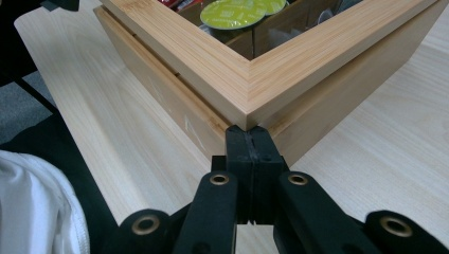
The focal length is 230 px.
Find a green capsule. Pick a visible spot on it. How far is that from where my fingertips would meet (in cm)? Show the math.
Where the fingertips would meet: pixel (242, 140), depth ≈ 11.2 cm
Green capsule: pixel (231, 14), depth ≈ 18.0 cm
Forward = object depth − fingertip depth = 18.0 − 11.2 = 6.8 cm
Right of the fingertips ≈ -0.3 cm
Down from the fingertips ≈ -9.5 cm
Straight-line distance = √(forward² + right² + down²) = √(6.8² + (-0.3)² + (-9.5)²) = 11.7 cm
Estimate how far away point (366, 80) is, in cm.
17.7
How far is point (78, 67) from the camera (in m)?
0.30
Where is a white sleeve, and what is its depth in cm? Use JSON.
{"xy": [37, 211], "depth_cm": 19.6}
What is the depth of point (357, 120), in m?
0.21
